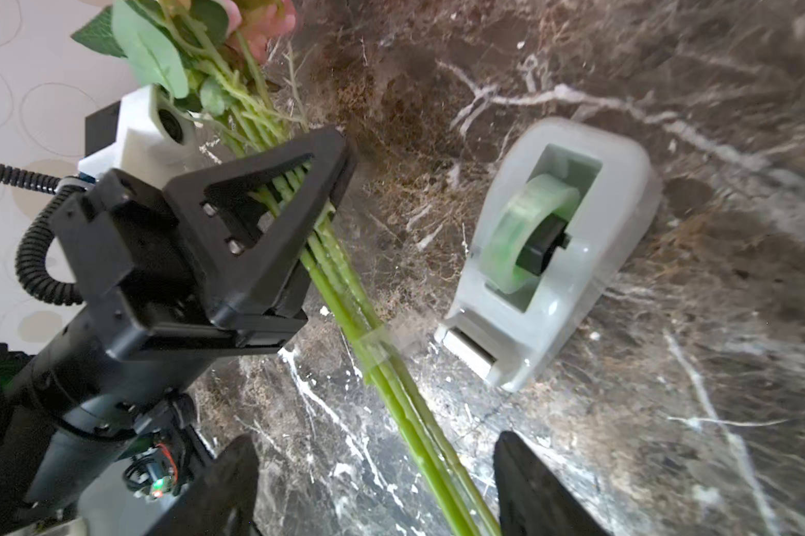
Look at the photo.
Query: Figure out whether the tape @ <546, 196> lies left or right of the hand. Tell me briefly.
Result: Right, no doubt.
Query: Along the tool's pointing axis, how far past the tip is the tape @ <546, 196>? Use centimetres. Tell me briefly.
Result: 6.9 cm from the fingertips.
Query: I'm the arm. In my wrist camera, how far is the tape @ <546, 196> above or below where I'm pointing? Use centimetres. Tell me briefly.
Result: 4.7 cm up.
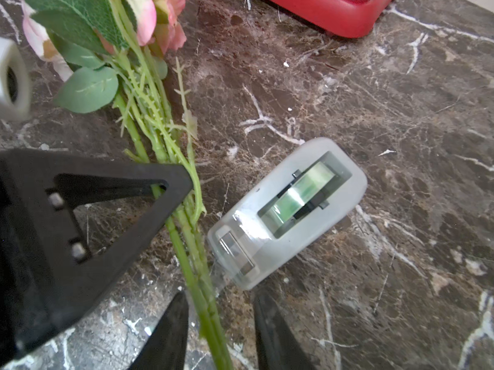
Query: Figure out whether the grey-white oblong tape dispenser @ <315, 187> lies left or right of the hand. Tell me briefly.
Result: Right, no doubt.
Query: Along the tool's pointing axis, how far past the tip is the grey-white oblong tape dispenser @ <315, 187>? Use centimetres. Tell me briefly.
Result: 5.1 cm from the fingertips.
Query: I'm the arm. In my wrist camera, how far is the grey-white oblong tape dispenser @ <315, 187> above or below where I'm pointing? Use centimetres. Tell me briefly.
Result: 2.9 cm up.
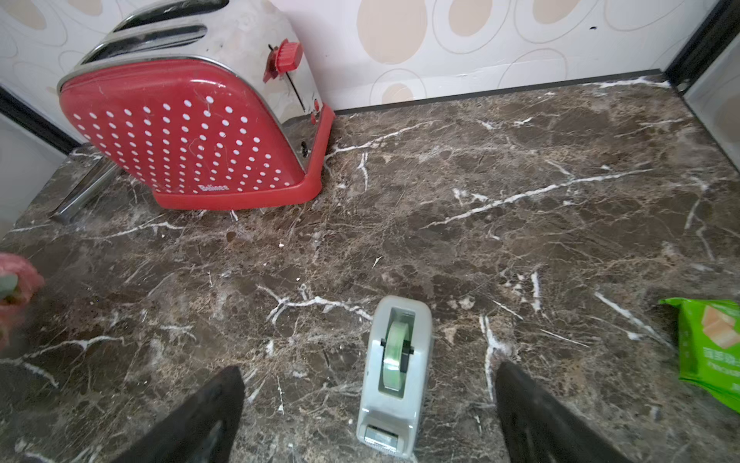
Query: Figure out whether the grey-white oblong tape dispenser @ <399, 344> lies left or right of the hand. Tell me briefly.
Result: Right, no doubt.
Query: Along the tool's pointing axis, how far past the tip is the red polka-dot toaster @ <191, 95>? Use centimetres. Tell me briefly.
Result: 20.8 cm from the fingertips.
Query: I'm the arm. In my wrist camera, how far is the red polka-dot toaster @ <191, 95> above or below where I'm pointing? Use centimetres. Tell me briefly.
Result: 8.5 cm up.
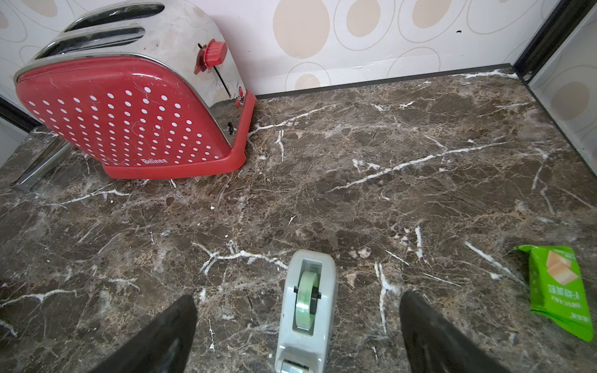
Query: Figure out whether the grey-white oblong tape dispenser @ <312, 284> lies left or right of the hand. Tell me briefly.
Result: Right, no doubt.
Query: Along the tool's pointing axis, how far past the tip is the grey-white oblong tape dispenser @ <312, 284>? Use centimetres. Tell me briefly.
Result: 8.8 cm from the fingertips.
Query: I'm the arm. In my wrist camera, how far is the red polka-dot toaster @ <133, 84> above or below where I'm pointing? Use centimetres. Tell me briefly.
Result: 7.8 cm up.
